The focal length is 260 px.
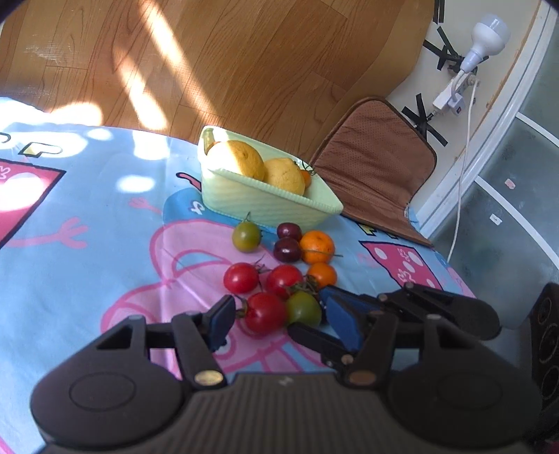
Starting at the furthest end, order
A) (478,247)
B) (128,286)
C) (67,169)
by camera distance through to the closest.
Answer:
1. (478,247)
2. (67,169)
3. (128,286)

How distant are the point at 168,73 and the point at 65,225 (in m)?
0.30

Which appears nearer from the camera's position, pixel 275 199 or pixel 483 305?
pixel 483 305

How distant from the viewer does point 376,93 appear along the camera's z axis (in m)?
0.44

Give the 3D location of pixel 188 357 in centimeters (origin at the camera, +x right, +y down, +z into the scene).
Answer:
(-2.9, 3.5, 6.8)

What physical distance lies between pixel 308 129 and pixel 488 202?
59.1 cm

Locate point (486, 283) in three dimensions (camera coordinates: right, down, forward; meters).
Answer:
(0.602, 0.129, 0.598)

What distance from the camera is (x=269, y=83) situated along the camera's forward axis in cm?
38.5

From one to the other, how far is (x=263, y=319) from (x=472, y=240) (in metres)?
0.77

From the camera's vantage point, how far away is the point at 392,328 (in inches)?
3.50

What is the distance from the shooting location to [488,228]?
60.6 centimetres

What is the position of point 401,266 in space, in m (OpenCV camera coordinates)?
(0.194, 0.044, 0.405)

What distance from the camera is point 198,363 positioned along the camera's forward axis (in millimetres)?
65

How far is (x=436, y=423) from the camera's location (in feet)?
0.12

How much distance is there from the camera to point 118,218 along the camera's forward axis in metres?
0.19

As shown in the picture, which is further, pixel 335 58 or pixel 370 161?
pixel 370 161

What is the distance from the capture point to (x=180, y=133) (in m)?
0.39

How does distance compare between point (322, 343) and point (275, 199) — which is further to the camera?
point (275, 199)

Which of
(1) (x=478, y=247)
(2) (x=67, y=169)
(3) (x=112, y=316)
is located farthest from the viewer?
(1) (x=478, y=247)

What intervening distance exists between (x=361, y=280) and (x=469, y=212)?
629 millimetres

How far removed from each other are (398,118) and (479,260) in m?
0.49

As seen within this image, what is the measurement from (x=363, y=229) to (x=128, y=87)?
47.5 centimetres

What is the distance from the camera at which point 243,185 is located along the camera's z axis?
23.8cm
